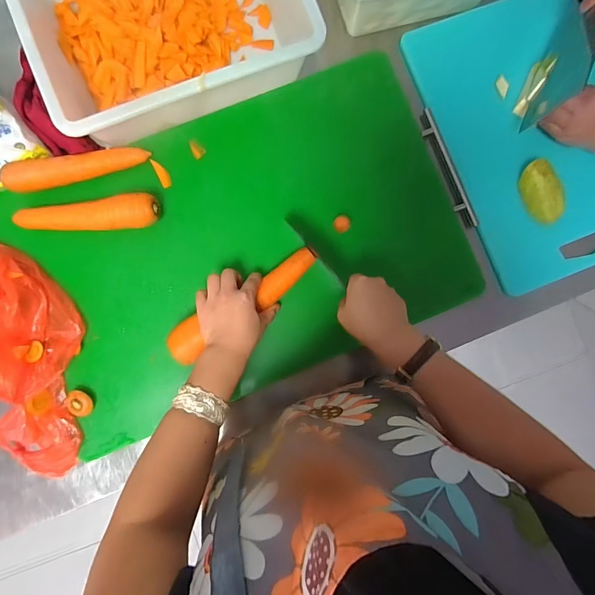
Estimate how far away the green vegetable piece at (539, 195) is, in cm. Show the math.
Endpoints: (529, 162), (555, 221)
True size ≈ 9.8 cm
Apparent size = √((555 − 529)² + (221 − 162)²) = 64 px
Focal length ≈ 360 px
Depth = focal length × true size / apparent size = 360 × 9.8 / 64 = 55.1 cm
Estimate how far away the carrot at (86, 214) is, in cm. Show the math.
Endpoints: (14, 222), (160, 208)
True size ≈ 20.4 cm
Apparent size = √((160 − 14)² + (222 − 208)²) = 147 px
Depth = focal length × true size / apparent size = 360 × 20.4 / 147 = 50.0 cm
